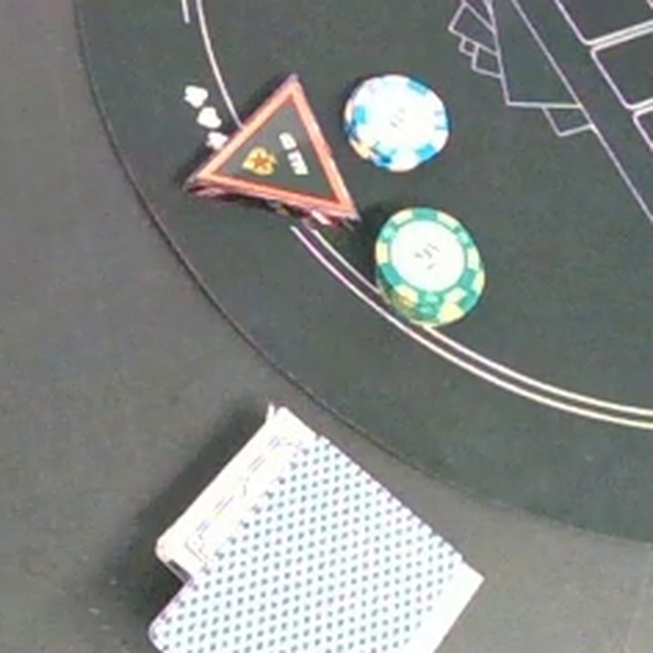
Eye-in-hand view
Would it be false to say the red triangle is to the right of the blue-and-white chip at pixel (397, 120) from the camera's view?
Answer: Yes
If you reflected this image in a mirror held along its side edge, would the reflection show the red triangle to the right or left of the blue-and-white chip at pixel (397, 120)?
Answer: Right
